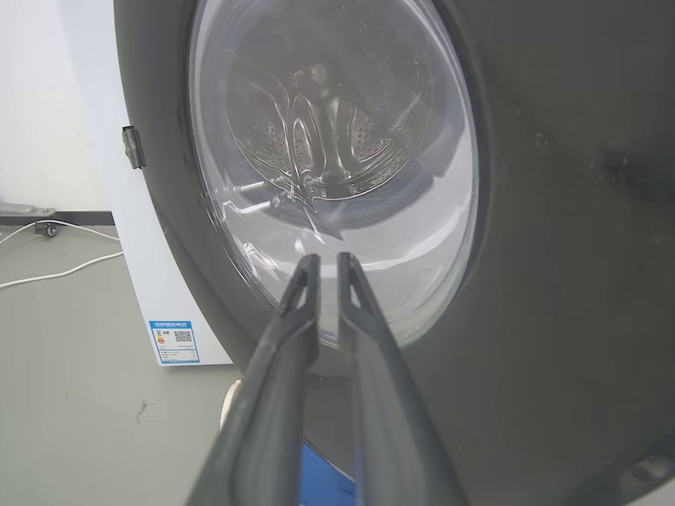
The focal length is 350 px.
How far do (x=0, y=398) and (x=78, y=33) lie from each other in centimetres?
65.2

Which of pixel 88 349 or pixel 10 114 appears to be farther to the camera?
pixel 10 114

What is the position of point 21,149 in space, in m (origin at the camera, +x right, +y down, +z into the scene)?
(-0.907, -0.297, 0.934)

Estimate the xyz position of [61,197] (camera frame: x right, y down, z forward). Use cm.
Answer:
(-85.8, -17.3, 103.2)

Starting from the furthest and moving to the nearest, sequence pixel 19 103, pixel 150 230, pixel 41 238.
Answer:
1. pixel 41 238
2. pixel 19 103
3. pixel 150 230

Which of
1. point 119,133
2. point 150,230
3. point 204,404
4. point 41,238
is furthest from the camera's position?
point 41,238

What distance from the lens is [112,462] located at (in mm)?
524

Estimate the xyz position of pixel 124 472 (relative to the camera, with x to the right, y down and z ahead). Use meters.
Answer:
(-0.324, 0.334, 0.512)

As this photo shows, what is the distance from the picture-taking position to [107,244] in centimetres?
101.1

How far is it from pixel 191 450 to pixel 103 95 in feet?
1.719

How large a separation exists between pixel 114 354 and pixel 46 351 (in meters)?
0.143

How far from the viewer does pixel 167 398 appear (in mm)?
619

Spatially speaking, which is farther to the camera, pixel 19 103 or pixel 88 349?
pixel 19 103

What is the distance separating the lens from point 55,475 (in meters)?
0.499

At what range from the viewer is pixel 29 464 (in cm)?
50.8

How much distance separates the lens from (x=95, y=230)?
108.1cm

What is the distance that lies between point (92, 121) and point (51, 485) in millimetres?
525

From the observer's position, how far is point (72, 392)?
2.025ft

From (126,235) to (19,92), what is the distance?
77.0 centimetres

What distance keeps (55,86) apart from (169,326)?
30.40 inches

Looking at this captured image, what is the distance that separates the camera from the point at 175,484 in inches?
19.84

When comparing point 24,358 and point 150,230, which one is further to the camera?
point 24,358

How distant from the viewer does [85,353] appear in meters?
0.691
